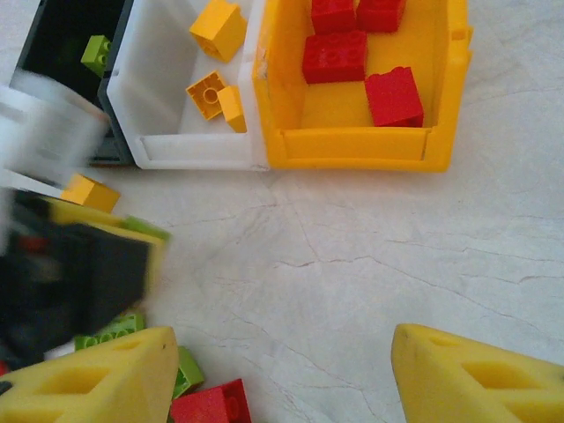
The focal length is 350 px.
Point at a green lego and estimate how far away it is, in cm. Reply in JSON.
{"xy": [95, 53], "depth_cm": 34.9}
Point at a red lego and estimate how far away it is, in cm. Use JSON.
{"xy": [212, 406], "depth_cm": 21.8}
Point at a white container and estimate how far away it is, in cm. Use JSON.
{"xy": [159, 88], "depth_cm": 29.8}
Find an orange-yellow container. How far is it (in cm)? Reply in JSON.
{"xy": [361, 145], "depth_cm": 22.3}
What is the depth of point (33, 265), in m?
0.14
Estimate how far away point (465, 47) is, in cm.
17.9
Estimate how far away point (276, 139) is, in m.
0.24
